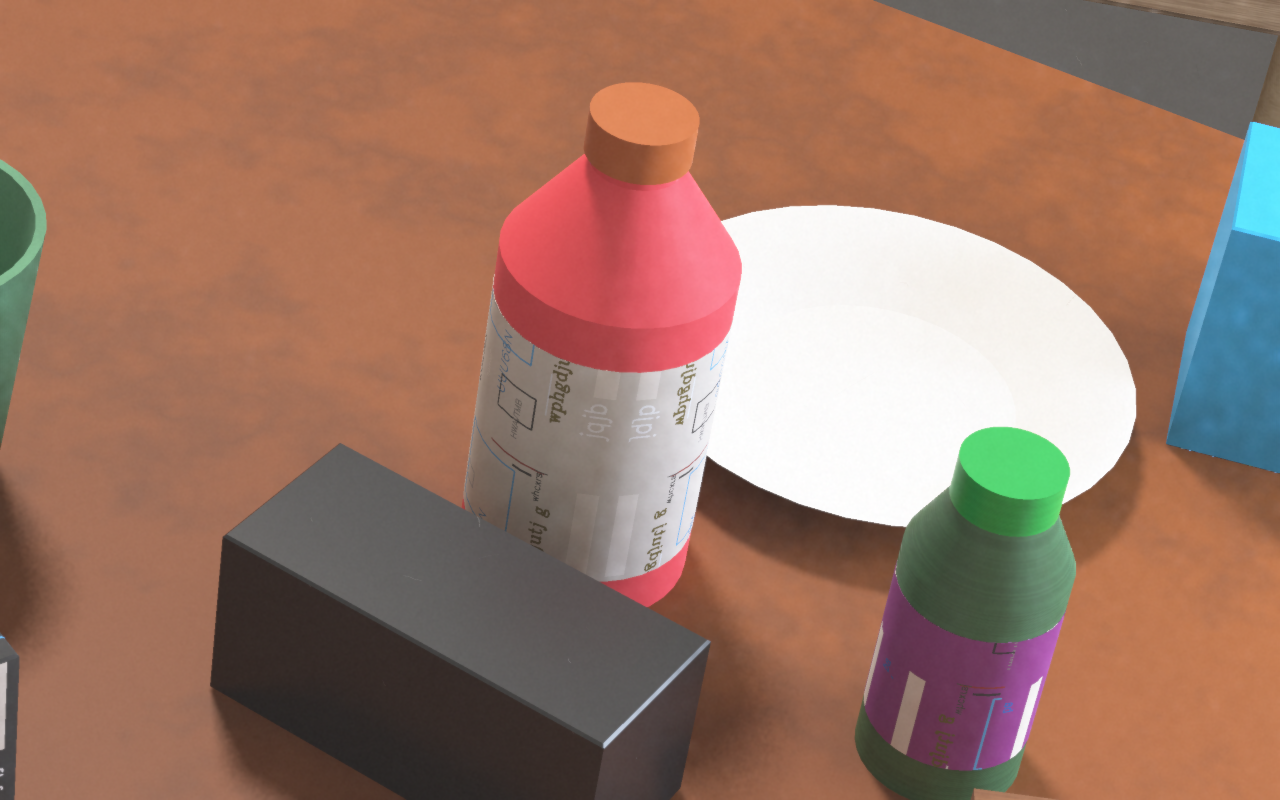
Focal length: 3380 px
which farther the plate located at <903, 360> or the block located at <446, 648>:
plate
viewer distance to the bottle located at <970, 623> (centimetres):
90.0
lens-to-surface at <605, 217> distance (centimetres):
91.4
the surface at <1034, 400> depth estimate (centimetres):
108.3
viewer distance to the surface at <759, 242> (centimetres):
111.5
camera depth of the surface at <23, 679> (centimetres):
93.1
